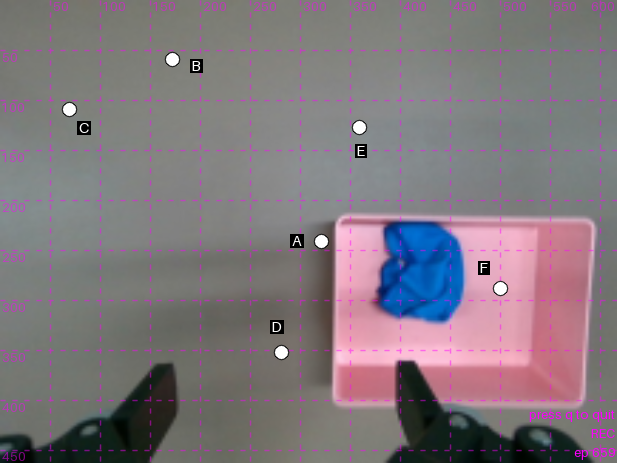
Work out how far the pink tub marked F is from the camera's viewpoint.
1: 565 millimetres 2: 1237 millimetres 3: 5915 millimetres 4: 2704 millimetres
1

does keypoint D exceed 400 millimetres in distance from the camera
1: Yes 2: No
1

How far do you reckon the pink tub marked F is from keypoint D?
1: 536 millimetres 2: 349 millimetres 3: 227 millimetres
2

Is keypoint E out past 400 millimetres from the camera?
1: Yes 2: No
1

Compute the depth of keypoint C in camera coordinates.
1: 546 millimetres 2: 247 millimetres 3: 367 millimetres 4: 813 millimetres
1

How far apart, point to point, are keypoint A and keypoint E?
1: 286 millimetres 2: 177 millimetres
2

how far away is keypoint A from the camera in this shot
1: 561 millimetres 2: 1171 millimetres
1

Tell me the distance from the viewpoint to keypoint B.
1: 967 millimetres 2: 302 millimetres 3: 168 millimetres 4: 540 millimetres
4

